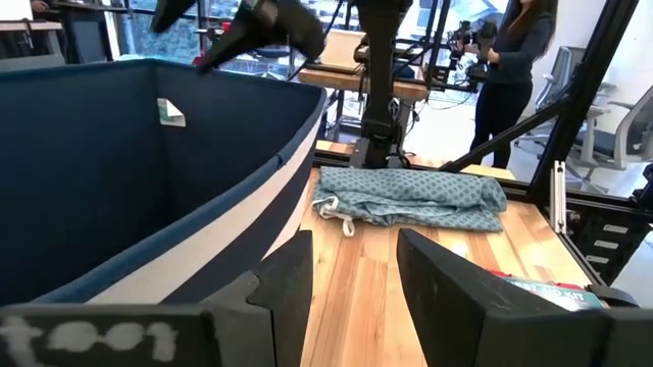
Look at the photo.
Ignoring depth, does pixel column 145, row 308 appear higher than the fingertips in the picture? no
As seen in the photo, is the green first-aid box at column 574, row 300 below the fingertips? yes
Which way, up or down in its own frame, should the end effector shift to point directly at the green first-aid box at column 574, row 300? down
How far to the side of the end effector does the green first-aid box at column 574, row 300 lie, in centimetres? right: 29.6 cm
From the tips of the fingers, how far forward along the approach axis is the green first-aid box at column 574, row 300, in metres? 0.240 m
